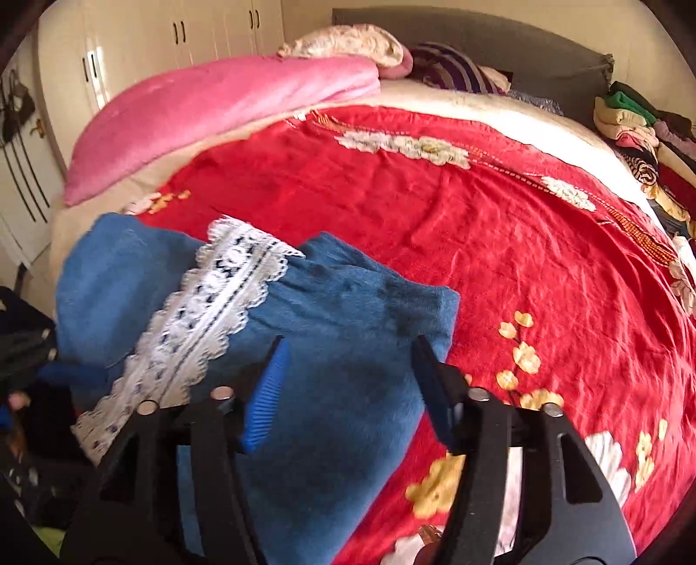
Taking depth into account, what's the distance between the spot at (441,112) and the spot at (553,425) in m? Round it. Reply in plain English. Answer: The 3D distance between the spot at (441,112) and the spot at (553,425) comes to 0.76 m.
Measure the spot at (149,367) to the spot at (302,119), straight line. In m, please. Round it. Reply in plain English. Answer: As the crow flies, the spot at (149,367) to the spot at (302,119) is 0.54 m.
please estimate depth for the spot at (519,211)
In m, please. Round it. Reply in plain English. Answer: From where the picture was taken, the spot at (519,211) is about 0.24 m away.
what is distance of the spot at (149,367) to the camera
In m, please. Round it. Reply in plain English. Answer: Looking through the camera, the spot at (149,367) is about 0.12 m away.
